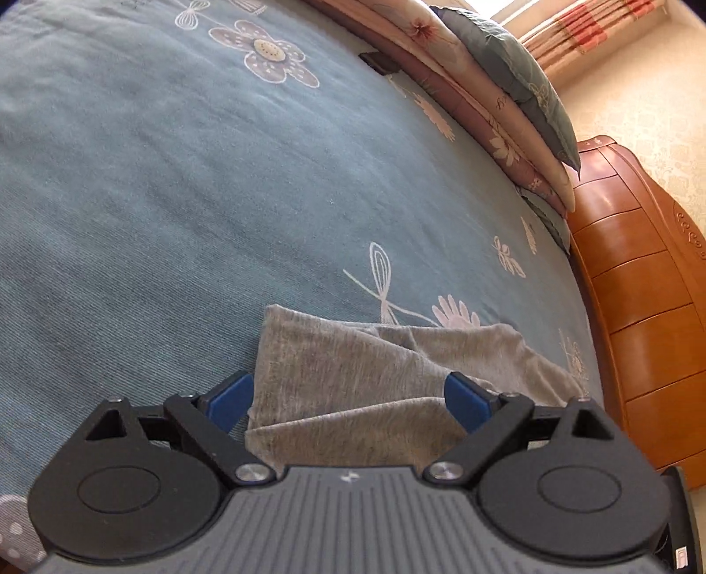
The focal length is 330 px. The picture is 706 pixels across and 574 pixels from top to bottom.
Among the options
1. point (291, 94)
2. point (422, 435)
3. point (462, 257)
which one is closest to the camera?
point (422, 435)

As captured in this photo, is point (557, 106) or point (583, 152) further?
point (583, 152)

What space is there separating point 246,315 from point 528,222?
36.30 inches

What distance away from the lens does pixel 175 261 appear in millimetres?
178

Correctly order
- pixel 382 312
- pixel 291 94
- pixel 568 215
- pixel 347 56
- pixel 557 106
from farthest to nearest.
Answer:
pixel 568 215
pixel 557 106
pixel 347 56
pixel 291 94
pixel 382 312

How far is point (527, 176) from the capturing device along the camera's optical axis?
0.977 metres

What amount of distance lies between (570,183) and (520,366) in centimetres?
100.6

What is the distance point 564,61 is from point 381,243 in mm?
2476

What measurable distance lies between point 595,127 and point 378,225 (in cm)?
210.5

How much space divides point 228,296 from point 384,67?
2.314 ft

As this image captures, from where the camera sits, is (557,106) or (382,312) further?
(557,106)

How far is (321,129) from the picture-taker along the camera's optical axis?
336 millimetres

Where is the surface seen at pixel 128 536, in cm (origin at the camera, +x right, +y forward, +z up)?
(-3.7, 3.5, -4.0)

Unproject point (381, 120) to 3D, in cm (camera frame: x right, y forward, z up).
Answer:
(4.9, 45.3, 27.3)

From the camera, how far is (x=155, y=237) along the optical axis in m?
0.174

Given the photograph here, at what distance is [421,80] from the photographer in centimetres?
75.1

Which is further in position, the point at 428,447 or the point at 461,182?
the point at 461,182

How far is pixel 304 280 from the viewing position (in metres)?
0.235

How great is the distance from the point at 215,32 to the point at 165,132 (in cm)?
23.4

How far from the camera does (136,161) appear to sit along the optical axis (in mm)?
180

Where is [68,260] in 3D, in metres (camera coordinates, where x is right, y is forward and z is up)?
(-0.157, 0.133, 0.021)

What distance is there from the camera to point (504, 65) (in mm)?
638

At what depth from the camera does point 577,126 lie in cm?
153.7
